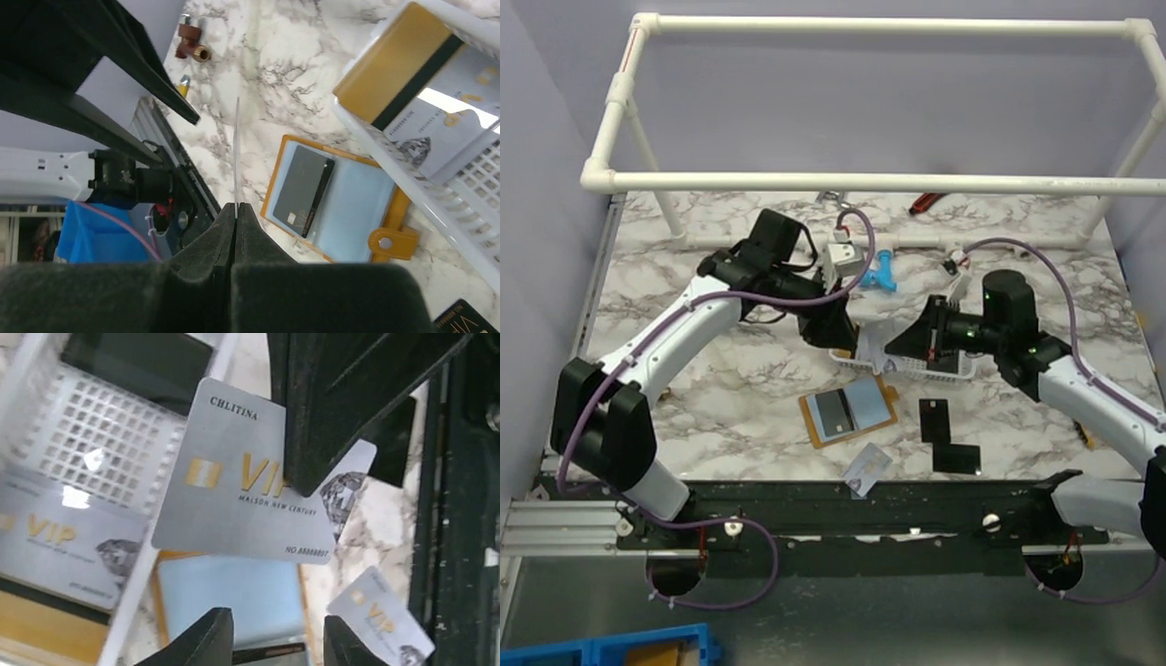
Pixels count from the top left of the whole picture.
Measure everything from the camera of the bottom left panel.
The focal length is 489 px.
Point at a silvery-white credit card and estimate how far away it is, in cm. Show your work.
Location: (248, 493)
Edges: (242, 556), (257, 395)
Span in pixels = √((257 − 242)² + (556 − 395)²) = 162 px
Physical span ≈ 5.5 cm
Distance from the camera = focal length × physical span ÷ span in pixels = 489 × 5.5 ÷ 162 = 16.6 cm
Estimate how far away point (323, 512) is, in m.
0.192
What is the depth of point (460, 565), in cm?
41.3
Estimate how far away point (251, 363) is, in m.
0.363
